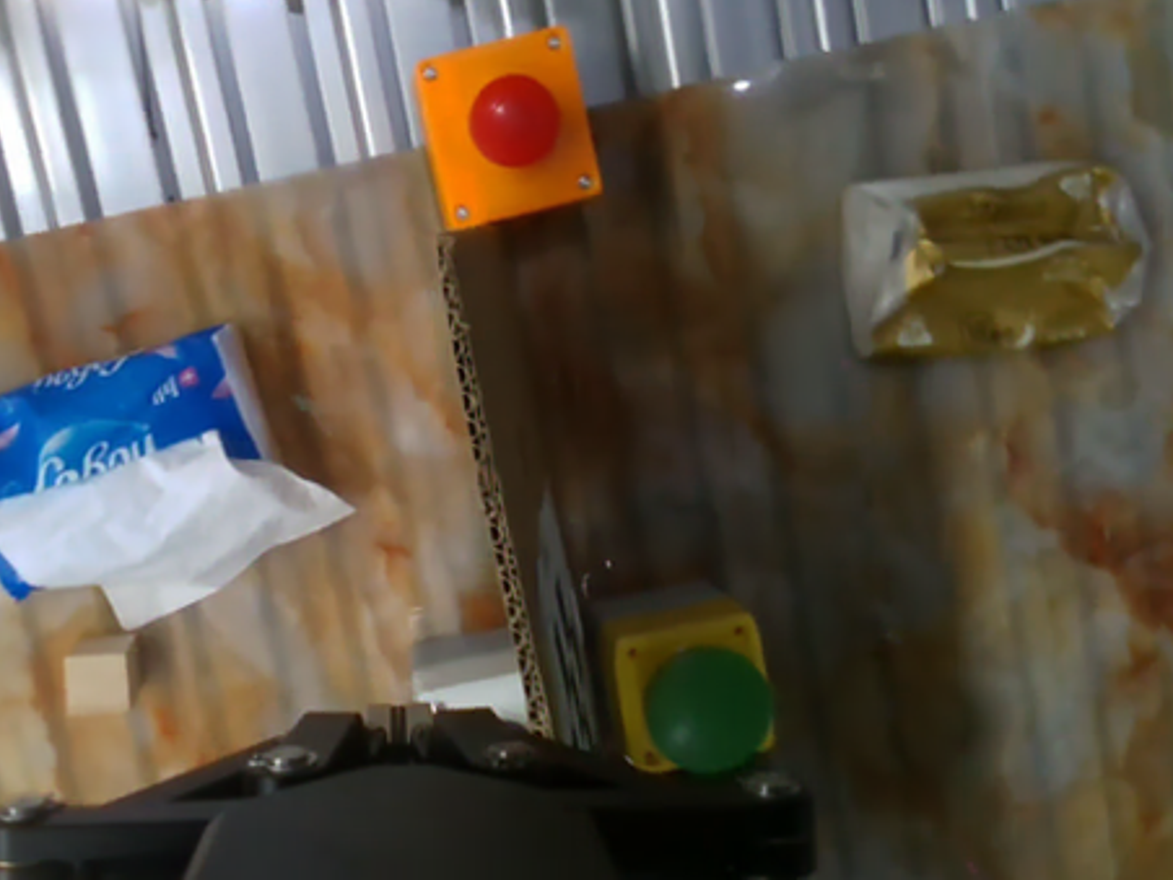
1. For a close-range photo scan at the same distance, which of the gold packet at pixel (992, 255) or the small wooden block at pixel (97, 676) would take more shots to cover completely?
the gold packet
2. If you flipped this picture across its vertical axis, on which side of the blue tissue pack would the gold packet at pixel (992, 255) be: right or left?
left
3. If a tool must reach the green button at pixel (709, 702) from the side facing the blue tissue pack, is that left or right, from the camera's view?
left
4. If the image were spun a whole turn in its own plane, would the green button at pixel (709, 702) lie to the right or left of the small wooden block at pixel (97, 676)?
right
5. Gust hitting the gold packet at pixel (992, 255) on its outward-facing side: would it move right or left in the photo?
left
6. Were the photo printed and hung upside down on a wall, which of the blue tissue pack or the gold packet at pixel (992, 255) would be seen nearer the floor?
the gold packet
